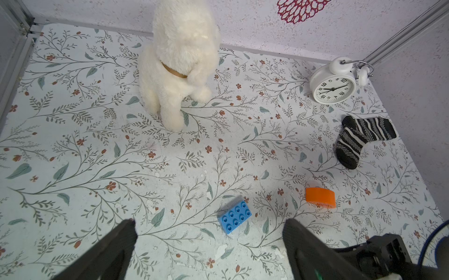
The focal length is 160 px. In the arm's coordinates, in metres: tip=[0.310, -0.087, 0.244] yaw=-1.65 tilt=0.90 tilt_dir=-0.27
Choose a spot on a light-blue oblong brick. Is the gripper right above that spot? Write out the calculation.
Light-blue oblong brick: at (234, 216)
Spot straight below the gripper: (185, 215)
Offset right in the picture: about 0.097 m
Offset up in the picture: about -0.001 m
Picture right, in the arm's axes = (cos(yaw), sin(yaw)) = (cos(-1.65), sin(-1.65)) = (-0.079, -0.997)
Picture up, in the arm's axes = (-sin(yaw), cos(yaw)) = (0.997, -0.079)
Move = offset right * picture right + offset up * picture up = 0.097 * (-0.079, -0.997) + (-0.001) * (0.997, -0.079) = (-0.009, -0.097) m
Target = tip + move = (0.310, -0.087) + (-0.009, -0.097) = (0.301, -0.184) m
Distance to move = sqrt((-0.009)^2 + (-0.097)^2) = 0.097 m
Lined up (within 0.02 m)? 0.097 >= 0.02, so no
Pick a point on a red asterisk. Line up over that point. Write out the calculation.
Red asterisk: at (320, 197)
Spot straight below the gripper: (185, 215)
Offset right in the picture: about 0.303 m
Offset up in the picture: about 0.035 m
Picture right, in the arm's axes = (cos(yaw), sin(yaw)) = (cos(-1.65), sin(-1.65)) = (-0.079, -0.997)
Picture up, in the arm's axes = (-sin(yaw), cos(yaw)) = (0.997, -0.079)
Move = offset right * picture right + offset up * picture up = 0.303 * (-0.079, -0.997) + 0.035 * (0.997, -0.079) = (0.011, -0.305) m
Target = tip + move = (0.310, -0.087) + (0.011, -0.305) = (0.321, -0.392) m
Distance to move = sqrt(0.011^2 + (-0.305)^2) = 0.305 m
Already lined up (within 0.02 m)? 0.305 >= 0.02, so no
